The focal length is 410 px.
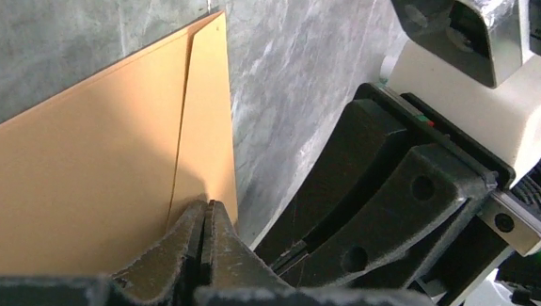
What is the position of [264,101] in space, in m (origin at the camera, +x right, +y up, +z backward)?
(-0.003, 0.022, -0.177)

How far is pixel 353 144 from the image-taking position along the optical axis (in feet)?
0.491

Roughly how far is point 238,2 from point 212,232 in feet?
0.257

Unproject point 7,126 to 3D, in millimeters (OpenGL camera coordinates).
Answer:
(-53, 5, -76)

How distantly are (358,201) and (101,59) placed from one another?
0.101 m

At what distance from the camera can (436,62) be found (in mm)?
154

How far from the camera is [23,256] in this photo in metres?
0.087

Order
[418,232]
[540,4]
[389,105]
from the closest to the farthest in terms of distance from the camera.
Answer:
[540,4], [418,232], [389,105]

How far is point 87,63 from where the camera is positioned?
0.294ft

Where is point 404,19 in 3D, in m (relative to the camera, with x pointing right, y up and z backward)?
(0.046, 0.046, -0.147)

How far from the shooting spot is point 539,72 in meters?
0.131

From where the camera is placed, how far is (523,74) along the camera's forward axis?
13.3 centimetres

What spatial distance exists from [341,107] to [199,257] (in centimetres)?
20.8

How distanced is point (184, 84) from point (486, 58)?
0.089 metres

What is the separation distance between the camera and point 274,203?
22.7 cm

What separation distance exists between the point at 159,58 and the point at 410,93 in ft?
0.327

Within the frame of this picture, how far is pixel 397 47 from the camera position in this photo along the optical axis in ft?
1.274

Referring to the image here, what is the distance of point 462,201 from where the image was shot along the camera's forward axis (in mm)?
125

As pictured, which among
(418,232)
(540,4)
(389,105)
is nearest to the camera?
(540,4)

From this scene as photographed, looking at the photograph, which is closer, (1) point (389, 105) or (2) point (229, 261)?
(2) point (229, 261)

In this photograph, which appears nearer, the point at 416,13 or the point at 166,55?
the point at 166,55

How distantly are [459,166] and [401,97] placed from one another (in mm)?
39

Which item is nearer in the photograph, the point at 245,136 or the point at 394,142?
the point at 394,142
